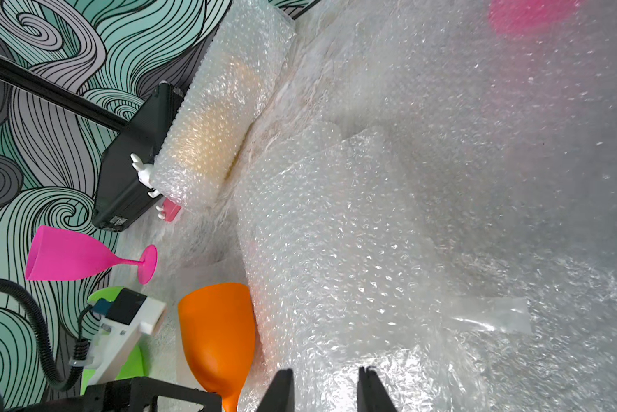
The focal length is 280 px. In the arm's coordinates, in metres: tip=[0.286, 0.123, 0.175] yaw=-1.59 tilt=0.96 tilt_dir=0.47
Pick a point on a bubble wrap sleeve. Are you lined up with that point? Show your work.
Bubble wrap sleeve: pixel (220, 111)
Where the gripper would land if lowered straight down: (433, 357)
Gap right in the picture ≈ -0.259 m
Gap up in the picture ≈ 0.314 m
Picture right, in the arm's axes = (cos(yaw), sin(yaw)) = (cos(-1.59), sin(-1.59)) = (-0.019, -1.000)
Picture up, in the arm's axes = (-sin(yaw), cos(yaw)) = (1.000, -0.019)
Move = gap right × picture right + gap up × picture up = -0.259 × (-0.019, -1.000) + 0.314 × (1.000, -0.019) = (0.319, 0.253) m
Goal = tip + move = (0.286, 0.123) + (0.319, 0.253) = (0.605, 0.376) m
Length of the move = √(0.319² + 0.253²) = 0.407 m
Lined up (within 0.02 m)? 0.407 ≥ 0.02, so no
